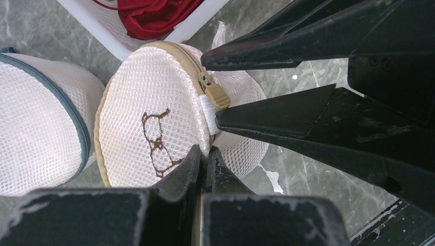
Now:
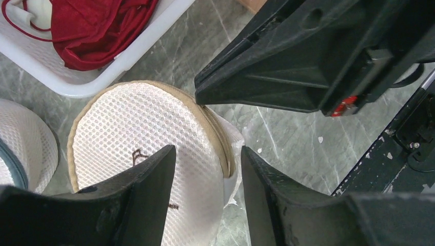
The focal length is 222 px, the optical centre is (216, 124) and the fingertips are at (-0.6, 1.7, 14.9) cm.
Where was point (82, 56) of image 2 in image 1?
[144, 25]
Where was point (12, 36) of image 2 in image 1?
[84, 2]
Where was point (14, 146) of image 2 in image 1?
[81, 108]
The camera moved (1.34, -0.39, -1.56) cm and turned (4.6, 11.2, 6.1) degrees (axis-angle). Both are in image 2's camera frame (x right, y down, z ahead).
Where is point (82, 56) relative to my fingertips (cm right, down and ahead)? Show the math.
Match in image 1: (144, 25)
Lens distortion: small
Corrected for the turn = (144, 25) rotated by (-4.6, -11.2, -6.1) degrees = (85, 49)
Parallax in y = 49 - 56 = -7 px, too small to triangulate
Depth by eye ≈ 27.0 cm
Right of the camera ≈ -16.6 cm
Down from the camera ≈ -8.4 cm
From the fingertips = (right, down, depth) - fingertips = (-16.6, -8.4, 27.0) - (-0.6, 1.7, 14.9) = (-16.0, -10.1, 12.1) cm
Between the fingers? no
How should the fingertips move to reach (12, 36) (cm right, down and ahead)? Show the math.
Match in image 1: (84, 2)
Lens distortion: small
Corrected for the turn = (84, 2) rotated by (-4.6, -11.2, -6.1) degrees = (10, 26)
Parallax in y = 26 - 36 = -10 px
Pixels from centre = 26 - 124 = -98 px
Depth = (focal length × move down - pixels from centre × move ahead) / parallax = (222 × (-0.39) - (-98) × (-1.56)) / (-10) = (-86.58 - 152.88) / (-10) = -239.46 / (-10) = 23.9 cm
Right of the camera ≈ -22.3 cm
Down from the camera ≈ -9.7 cm
From the fingertips = (right, down, depth) - fingertips = (-22.3, -9.7, 23.9) - (-0.6, 1.7, 14.9) = (-21.7, -11.4, 9.0) cm
Between the fingers? no
